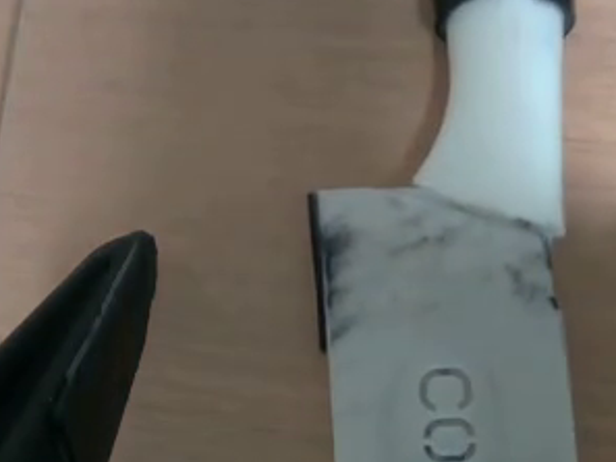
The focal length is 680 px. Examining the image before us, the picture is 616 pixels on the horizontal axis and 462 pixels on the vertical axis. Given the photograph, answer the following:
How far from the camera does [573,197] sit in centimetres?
14.5

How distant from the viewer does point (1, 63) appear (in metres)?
0.165

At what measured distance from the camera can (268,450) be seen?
0.134m

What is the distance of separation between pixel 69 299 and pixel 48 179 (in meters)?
0.060

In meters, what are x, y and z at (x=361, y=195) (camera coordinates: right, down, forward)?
(0.011, -0.007, 0.136)

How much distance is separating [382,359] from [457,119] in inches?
2.04

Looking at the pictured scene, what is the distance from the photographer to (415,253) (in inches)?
5.13

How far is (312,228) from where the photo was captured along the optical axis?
0.460 ft

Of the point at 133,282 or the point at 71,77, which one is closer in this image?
the point at 133,282

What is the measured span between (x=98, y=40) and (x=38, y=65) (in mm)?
15

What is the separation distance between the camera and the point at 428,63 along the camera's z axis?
0.159 m

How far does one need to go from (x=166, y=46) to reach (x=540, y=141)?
89 millimetres

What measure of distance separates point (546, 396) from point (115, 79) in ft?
0.387

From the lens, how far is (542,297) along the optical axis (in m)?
0.126

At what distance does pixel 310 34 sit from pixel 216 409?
0.089 m

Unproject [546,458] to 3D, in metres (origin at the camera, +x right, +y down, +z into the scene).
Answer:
(0.043, 0.042, 0.117)

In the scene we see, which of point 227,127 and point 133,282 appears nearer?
point 133,282

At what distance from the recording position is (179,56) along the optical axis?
16.3cm

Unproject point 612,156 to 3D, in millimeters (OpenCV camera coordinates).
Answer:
(69, -17, 148)

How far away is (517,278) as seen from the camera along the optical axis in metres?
0.127
